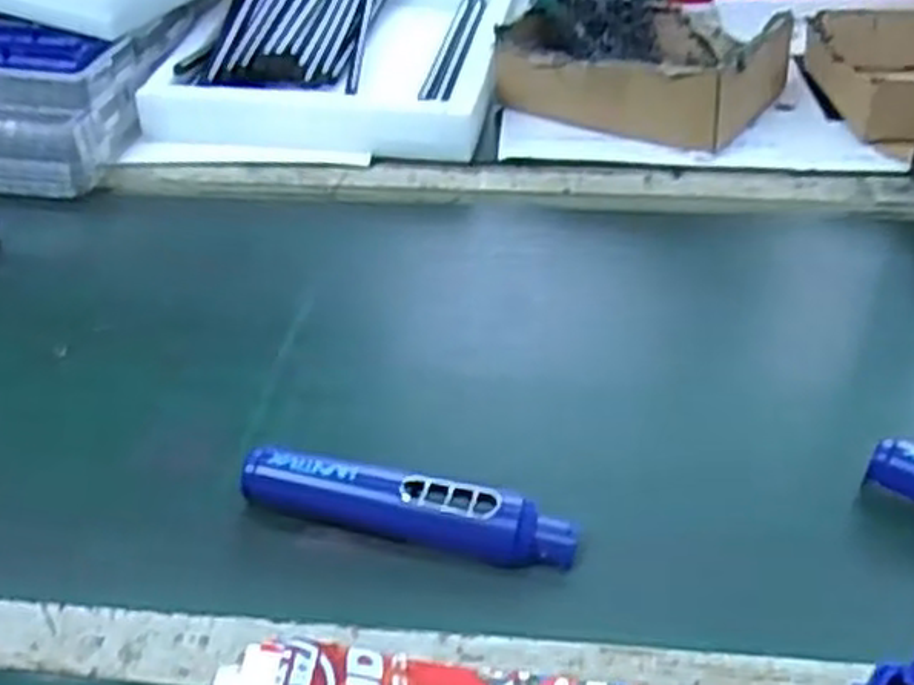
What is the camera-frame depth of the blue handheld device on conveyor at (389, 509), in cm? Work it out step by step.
Edges: (243, 464), (577, 545)
Physical span parallel to the image plane ≈ 17.4 cm
Span in the image = √((577 - 243)² + (545 - 464)²) = 344 px
Focal length ≈ 1030 px
Depth = focal length · physical span / span in the image = 1030 · 17.4 / 344 = 52.1 cm
